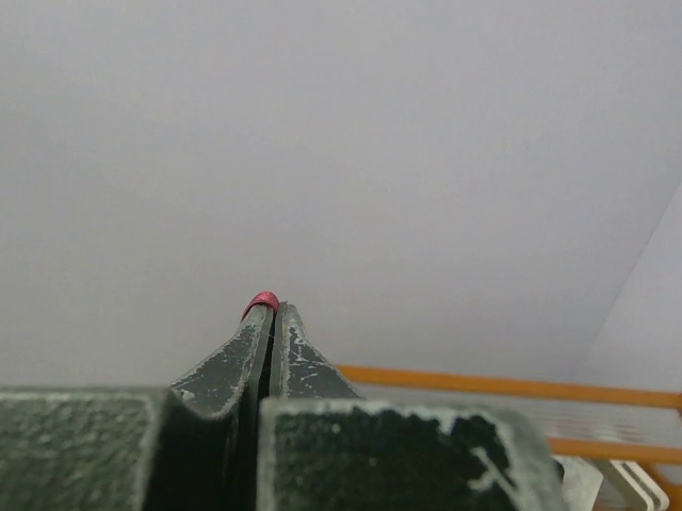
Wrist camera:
Give the 3D distance separating the spot at pixel (6, 226) and the spot at pixel (168, 366). -> 10.9 inches
Estimate depth: the spot at pixel (168, 366). -> 24.8 inches
camera to the spot at pixel (566, 470) distance pls -> 25.6 inches
At what distance from the camera does the spot at pixel (55, 80) appear? -> 17.1 inches
Which has more distance from the camera: the spot at pixel (598, 264) or the spot at pixel (283, 44)? -> the spot at pixel (598, 264)
